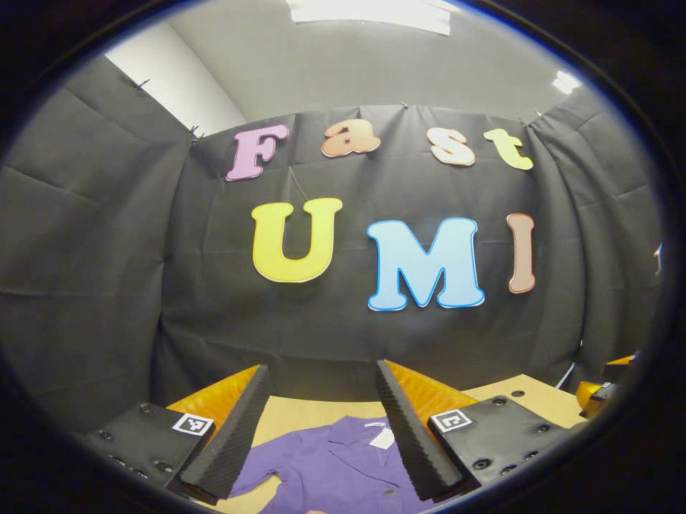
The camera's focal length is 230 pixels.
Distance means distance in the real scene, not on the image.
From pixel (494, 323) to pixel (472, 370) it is 199 mm.
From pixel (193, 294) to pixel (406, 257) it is 833 mm.
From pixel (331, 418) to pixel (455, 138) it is 1300 mm.
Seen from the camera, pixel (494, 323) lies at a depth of 629 mm.
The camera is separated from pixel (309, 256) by 749 mm.
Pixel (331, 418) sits 520 mm from the camera.
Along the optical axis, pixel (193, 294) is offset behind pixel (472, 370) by 174 mm.
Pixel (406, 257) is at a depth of 675 mm.
